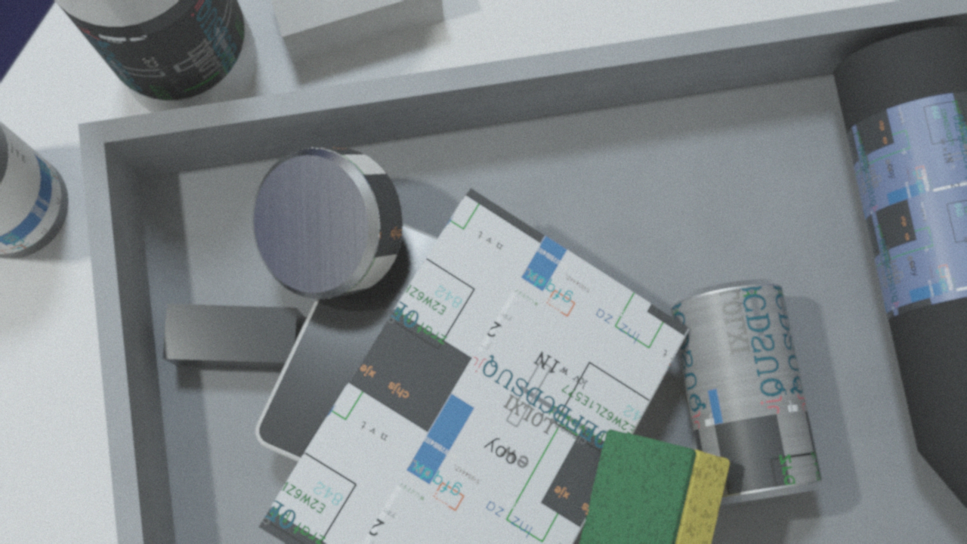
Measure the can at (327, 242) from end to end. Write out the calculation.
True size: about 8.4 cm
Edge pixels: (327, 147), (327, 298)
Size in pixels = 298 - 147 = 151 px
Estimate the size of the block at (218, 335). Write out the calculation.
True size: about 7.8 cm
Edge pixels: (164, 334), (297, 338)
Size in pixels = sqrt((297 - 164)^2 + (338 - 334)^2) = 133 px
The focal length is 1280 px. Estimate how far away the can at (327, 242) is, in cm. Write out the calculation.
Distance = focal length * true size / size in pixels = 1280 * 8.4 / 151 = 71.2 cm
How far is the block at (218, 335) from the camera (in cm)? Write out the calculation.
Distance = focal length * true size / size in pixels = 1280 * 7.8 / 133 = 75.1 cm
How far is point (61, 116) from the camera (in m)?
0.82
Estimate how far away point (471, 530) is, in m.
0.68
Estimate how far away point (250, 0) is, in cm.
83.4
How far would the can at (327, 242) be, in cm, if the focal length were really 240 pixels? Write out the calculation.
Distance = focal length * true size / size in pixels = 240 * 8.4 / 151 = 13.4 cm
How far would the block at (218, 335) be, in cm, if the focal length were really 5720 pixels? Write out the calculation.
Distance = focal length * true size / size in pixels = 5720 * 7.8 / 133 = 335.5 cm
